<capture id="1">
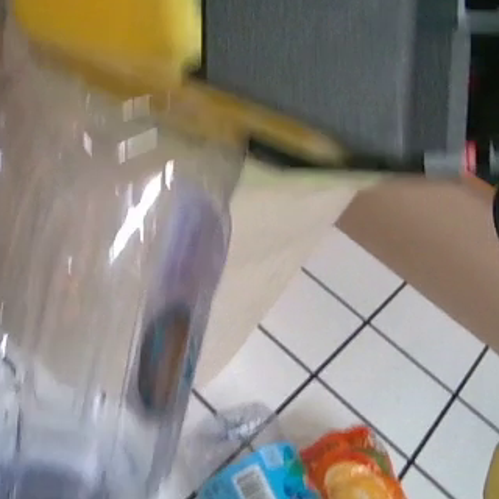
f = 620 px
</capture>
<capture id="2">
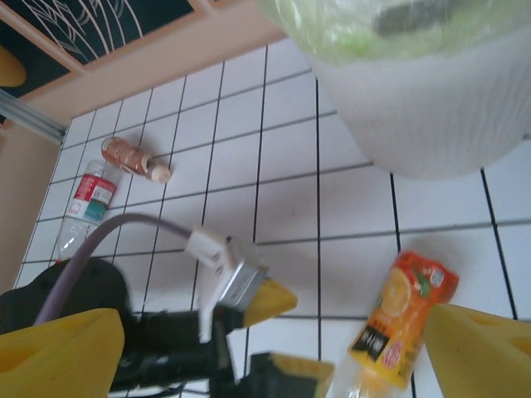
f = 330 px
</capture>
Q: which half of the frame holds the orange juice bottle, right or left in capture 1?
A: right
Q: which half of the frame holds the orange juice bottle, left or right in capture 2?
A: right
